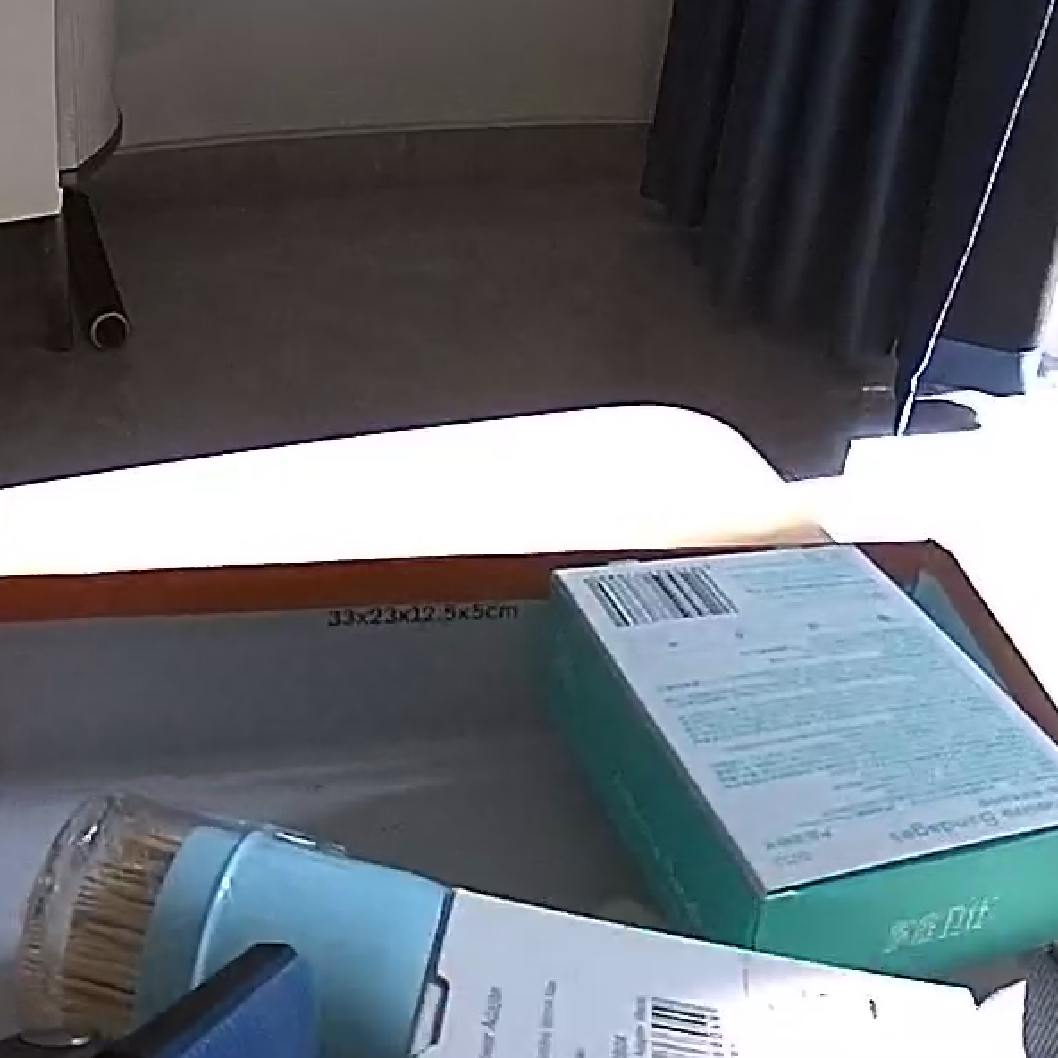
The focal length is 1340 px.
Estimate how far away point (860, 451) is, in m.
1.191
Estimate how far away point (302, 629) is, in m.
0.258
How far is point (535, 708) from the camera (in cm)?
28.6
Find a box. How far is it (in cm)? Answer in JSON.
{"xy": [815, 774], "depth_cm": 23.4}
